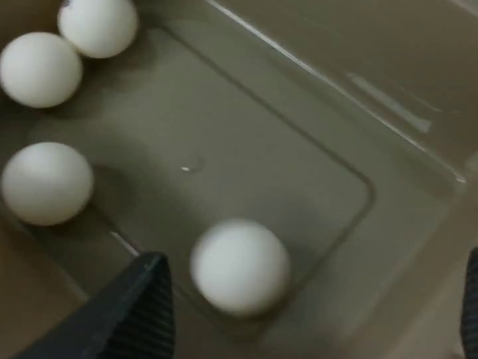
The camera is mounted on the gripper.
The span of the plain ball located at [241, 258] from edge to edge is 4.5 cm.
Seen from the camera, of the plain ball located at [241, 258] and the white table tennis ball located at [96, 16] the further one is the white table tennis ball.
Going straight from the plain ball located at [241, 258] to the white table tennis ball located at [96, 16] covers 15.9 cm.
